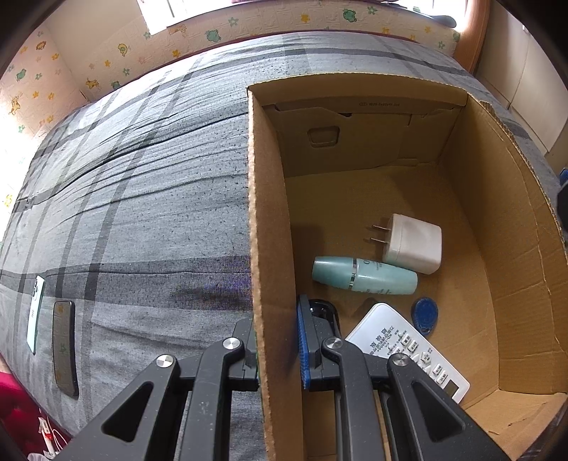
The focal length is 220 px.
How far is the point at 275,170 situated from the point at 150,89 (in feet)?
2.235

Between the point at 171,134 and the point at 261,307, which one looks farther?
the point at 171,134

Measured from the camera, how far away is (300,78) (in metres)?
0.131

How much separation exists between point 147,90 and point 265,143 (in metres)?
0.680

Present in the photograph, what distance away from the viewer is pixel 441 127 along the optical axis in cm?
15.9

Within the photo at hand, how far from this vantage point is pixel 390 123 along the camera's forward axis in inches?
6.54

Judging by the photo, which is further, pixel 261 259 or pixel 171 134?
pixel 171 134

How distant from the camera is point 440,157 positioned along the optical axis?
20.1 cm

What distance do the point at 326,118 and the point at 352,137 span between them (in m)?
0.035

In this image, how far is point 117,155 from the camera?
340 mm

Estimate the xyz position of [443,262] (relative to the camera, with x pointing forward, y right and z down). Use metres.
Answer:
(0.169, 0.158, 0.017)

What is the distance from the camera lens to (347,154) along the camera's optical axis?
20.5 cm

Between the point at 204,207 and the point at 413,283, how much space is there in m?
0.225

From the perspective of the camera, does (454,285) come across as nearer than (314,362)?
No

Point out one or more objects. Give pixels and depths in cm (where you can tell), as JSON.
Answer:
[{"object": "pale teal cylindrical bottle", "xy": [365, 276], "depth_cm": 15.6}, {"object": "open brown cardboard box", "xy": [269, 212], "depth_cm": 10.7}, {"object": "dark slim remote", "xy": [65, 353]}, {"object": "white phone-like slab", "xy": [35, 314]}, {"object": "grey plaid blanket", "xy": [142, 198], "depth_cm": 26.7}, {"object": "blue oval key fob", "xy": [425, 315], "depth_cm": 15.0}]

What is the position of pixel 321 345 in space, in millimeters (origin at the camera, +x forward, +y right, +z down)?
(80, 17, 40)

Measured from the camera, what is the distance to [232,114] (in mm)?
315

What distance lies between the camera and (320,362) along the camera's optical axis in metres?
0.075
